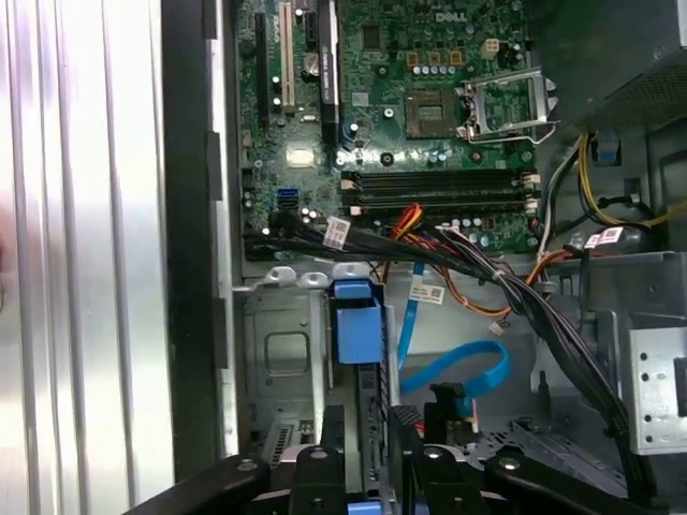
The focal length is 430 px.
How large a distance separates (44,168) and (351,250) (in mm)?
280

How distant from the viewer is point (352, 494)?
0.205 meters

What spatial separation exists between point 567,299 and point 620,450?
111mm

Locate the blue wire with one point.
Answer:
(496, 374)

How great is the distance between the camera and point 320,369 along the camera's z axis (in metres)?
0.206

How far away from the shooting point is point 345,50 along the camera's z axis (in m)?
0.357

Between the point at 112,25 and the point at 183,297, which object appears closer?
the point at 183,297

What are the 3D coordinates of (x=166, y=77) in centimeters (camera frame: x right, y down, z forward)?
(-7.8, -8.3, 19.0)

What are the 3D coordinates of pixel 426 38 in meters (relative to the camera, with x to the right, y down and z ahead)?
(0.072, -0.189, 0.356)

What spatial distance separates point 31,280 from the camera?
0.356 metres

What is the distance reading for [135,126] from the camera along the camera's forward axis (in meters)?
0.363

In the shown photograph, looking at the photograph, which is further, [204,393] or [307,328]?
[307,328]

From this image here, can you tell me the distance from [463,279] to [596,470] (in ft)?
0.533

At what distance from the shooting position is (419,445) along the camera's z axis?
0.120m

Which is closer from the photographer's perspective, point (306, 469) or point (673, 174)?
point (306, 469)

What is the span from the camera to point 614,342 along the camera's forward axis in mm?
263

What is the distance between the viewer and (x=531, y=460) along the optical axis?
4.29 inches

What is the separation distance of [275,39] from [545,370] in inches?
13.17

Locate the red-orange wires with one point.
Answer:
[408,222]
